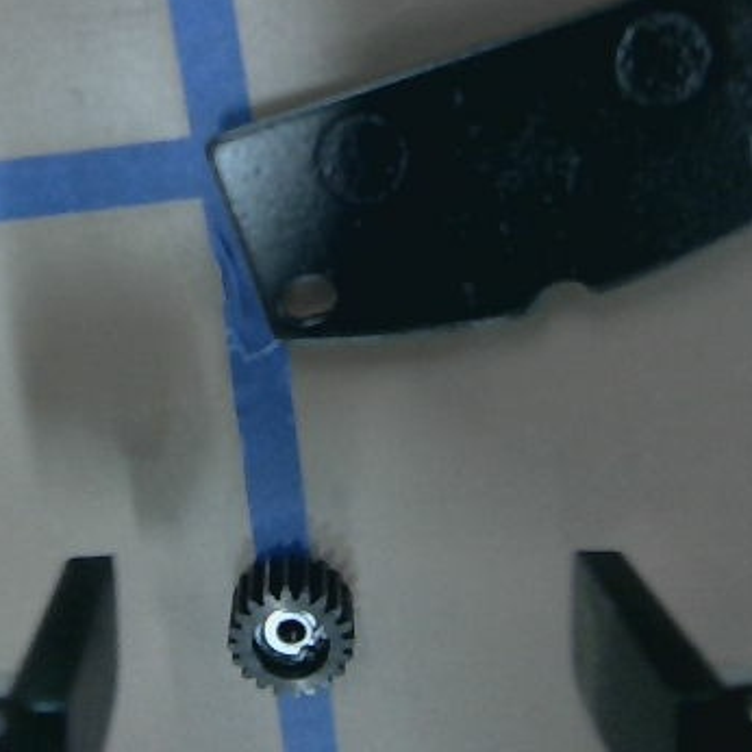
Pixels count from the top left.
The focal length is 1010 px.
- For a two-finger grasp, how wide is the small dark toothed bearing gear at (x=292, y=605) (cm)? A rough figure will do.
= 2
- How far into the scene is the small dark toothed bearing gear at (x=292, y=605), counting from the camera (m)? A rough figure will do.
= 0.17
